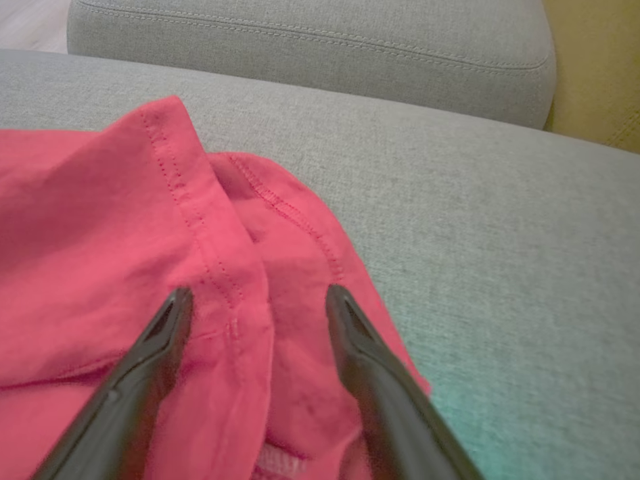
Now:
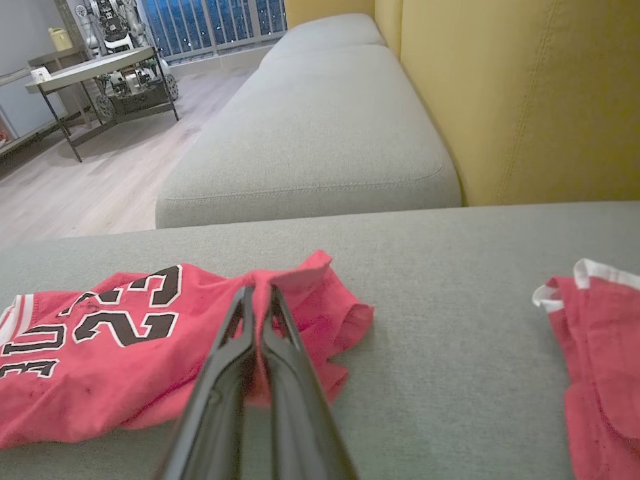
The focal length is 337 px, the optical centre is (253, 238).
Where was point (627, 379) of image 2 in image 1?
out of view
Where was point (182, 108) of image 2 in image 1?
out of view
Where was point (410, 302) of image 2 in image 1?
[530, 366]
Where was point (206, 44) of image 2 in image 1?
out of view
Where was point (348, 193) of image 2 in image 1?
[390, 62]
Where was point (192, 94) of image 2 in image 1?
out of view
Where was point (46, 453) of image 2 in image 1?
out of view
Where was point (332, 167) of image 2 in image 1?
[376, 7]
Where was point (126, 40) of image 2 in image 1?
out of view
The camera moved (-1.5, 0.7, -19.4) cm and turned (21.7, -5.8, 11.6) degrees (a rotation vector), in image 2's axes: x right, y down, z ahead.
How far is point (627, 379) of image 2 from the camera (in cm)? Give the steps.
Match in image 1: out of view, so can't triangulate
Estimated depth ≈ 16.2 cm
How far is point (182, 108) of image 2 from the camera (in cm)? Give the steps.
Match in image 1: out of view, so can't triangulate
Estimated depth ≈ 235.5 cm
